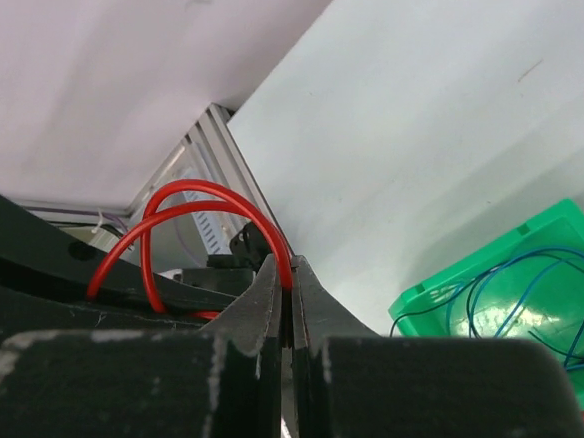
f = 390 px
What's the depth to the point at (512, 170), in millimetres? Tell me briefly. Close to 353mm.
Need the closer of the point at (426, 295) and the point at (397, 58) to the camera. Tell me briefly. It's the point at (426, 295).
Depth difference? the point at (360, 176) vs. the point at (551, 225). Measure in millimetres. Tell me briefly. Just about 172mm.
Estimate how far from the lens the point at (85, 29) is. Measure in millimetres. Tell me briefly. The depth is 430mm.
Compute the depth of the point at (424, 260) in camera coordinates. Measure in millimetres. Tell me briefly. Roughly 395mm from the viewpoint.
